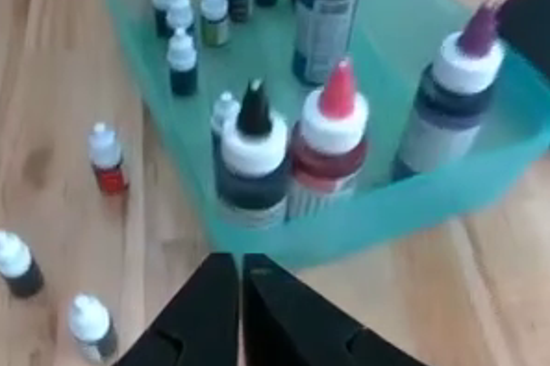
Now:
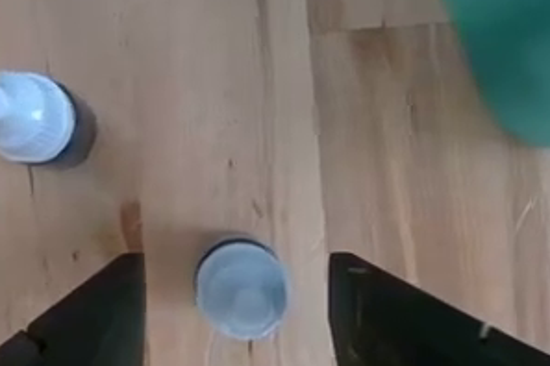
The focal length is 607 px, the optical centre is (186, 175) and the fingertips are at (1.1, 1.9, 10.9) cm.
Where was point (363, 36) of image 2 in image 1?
[167, 242]
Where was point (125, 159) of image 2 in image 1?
[54, 295]
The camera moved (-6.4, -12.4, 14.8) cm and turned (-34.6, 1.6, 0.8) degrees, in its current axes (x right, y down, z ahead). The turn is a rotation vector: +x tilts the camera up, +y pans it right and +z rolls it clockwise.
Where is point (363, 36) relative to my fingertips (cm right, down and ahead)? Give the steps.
In image 1: (167, 242)
Lens distortion: small
Without the rotation = (167, 242) rotated by (34.6, -1.6, -0.8) degrees = (144, -152)
Parallax in x = 144 − 363 = -219 px
Pixels from centre = 144 − 186 = -42 px
Depth = (focal length × move right − pixels from centre × move ahead) ÷ parallax = (607 × (-6.4) − (-42) × 14.8) ÷ (-219) = (-3884.8 − (-621.6)) ÷ (-219) = -3263.2 ÷ (-219) = 14.9 cm
Right of the camera = (x − centre x) × depth ÷ focal length = (363 − 186) × 14.9 ÷ 607 = 4.3 cm
Down from the camera = (y − centre y) × depth ÷ focal length = (36 − 175) × 14.9 ÷ 607 = -3.4 cm
Offset = (right, down, depth) − fingertips = (4.3, -3.4, 14.9) − (1.1, 1.9, 10.9) = (3.2, -5.3, 4.0) cm
Between the fingers? no
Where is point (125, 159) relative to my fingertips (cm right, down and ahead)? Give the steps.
In image 1: (54, 295)
Lens distortion: small
Without the rotation = (54, 295) rotated by (34.6, -1.6, -0.8) degrees = (25, -86)
Parallax in y = -86 − 159 = -245 px
Pixels from centre = -86 − 175 = -261 px
Depth = (focal length × move down − pixels from centre × move ahead) ÷ parallax = (607 × (-12.4) − (-261) × 14.8) ÷ (-245) = (-7526.8 − (-3862.8)) ÷ (-245) = -3664 ÷ (-245) = 15.0 cm
Right of the camera = (x − centre x) × depth ÷ focal length = (125 − 186) × 15.0 ÷ 607 = -1.5 cm
Down from the camera = (y − centre y) × depth ÷ focal length = (159 − 175) × 15.0 ÷ 607 = -0.4 cm
Offset = (right, down, depth) − fingertips = (-1.5, -0.4, 15.0) − (1.1, 1.9, 10.9) = (-2.6, -2.3, 4.1) cm
Between the fingers? no
